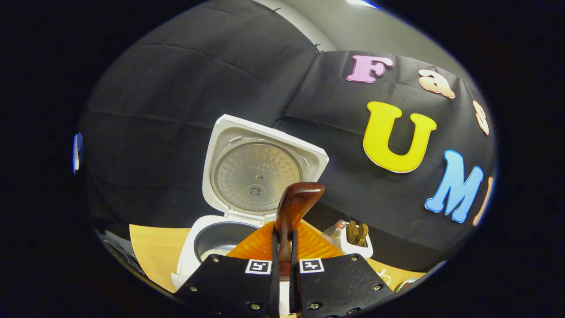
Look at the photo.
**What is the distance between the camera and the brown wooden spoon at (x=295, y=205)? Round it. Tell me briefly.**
I'd say 9 cm.

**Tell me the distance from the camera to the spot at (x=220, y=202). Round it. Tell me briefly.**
It's 29 cm away.

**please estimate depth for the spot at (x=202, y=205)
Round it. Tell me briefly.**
The depth is 88 cm.

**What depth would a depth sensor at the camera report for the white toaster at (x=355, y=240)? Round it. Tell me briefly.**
It's roughly 33 cm from the lens.

